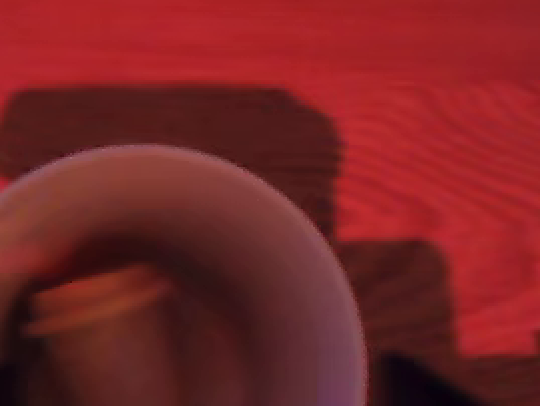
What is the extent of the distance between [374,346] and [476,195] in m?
0.054

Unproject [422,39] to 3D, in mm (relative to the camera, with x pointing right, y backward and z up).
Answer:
(46, -284, 50)

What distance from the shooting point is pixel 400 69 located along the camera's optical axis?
0.280m

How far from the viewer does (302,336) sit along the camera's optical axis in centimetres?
19.1

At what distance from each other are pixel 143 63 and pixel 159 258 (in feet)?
0.244

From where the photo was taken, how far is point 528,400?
0.850 ft

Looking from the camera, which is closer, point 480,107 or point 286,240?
point 286,240

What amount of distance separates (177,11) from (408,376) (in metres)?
0.175

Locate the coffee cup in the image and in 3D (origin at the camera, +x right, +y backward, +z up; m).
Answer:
(139, 159), at (-0.026, -0.178, 0.009)

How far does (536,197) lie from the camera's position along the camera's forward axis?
0.276 metres

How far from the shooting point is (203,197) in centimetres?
18.8

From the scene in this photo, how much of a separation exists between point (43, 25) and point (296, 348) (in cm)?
13.1

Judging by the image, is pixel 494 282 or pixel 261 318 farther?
pixel 494 282

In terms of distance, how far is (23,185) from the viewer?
17.0 cm

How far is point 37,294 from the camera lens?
195mm

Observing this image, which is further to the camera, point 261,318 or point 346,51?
point 346,51

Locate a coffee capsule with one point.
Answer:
(113, 380)

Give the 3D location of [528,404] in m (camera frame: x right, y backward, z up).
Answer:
(0.069, -0.259, -0.054)

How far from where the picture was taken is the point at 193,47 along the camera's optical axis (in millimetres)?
271
